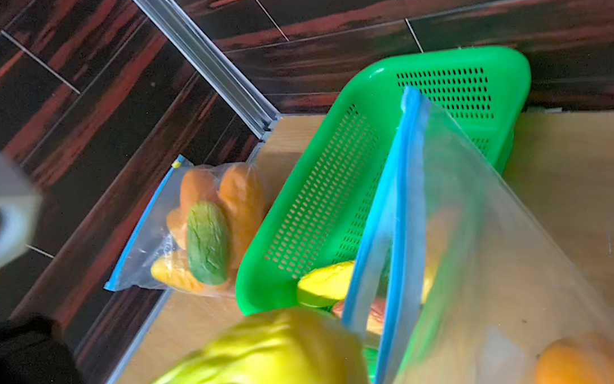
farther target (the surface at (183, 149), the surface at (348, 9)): surface at (183, 149)
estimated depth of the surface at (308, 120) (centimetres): 77.3
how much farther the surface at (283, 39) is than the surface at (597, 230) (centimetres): 30.2
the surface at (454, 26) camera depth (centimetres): 43.2
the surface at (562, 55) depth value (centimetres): 38.2
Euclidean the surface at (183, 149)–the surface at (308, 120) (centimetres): 25.9
